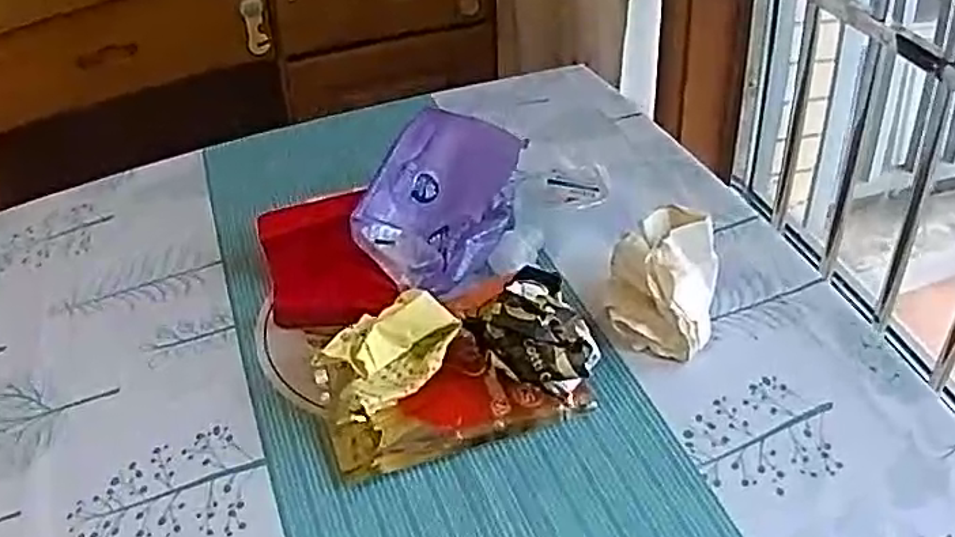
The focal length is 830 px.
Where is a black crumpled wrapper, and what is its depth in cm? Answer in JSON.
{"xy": [539, 337], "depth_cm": 51.4}
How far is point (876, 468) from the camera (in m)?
0.495
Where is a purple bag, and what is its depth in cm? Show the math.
Location: (437, 208)
Opposite edges: (381, 166), (501, 236)
Size in the image = √((501 − 381)² + (236 − 166)²) = 139 px
Actual size ≈ 10.8 cm
Distance = focal length × actual size / size in the image = 830 × 10.8 / 139 = 64.5 cm
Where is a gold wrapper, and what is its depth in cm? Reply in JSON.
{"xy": [384, 352], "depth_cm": 51.7}
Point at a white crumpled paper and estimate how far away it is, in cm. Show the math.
Location: (664, 284)
Opposite edges: (606, 277), (715, 288)
Size in the image = √((715 − 606)² + (288 − 277)²) = 110 px
Actual size ≈ 7.9 cm
Distance = focal length × actual size / size in the image = 830 × 7.9 / 110 = 59.6 cm
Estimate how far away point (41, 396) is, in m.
0.576
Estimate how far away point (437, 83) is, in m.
1.326
